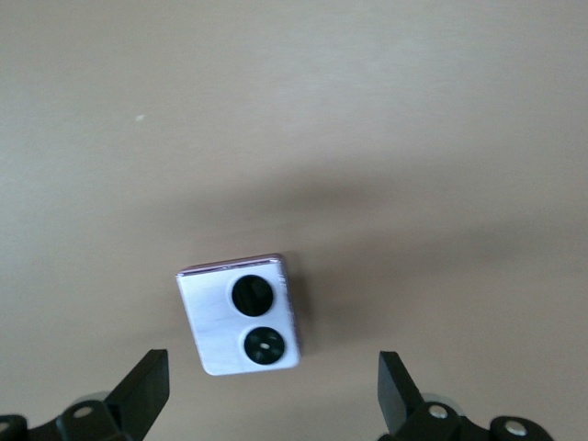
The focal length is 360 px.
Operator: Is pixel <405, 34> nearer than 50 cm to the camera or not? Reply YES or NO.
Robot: YES.
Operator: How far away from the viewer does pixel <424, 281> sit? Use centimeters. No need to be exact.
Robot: 25 cm.
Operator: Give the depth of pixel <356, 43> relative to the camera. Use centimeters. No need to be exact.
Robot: About 22 cm from the camera.
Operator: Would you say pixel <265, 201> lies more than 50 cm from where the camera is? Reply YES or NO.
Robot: NO.
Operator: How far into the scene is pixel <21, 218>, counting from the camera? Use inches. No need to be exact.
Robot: About 10 in.
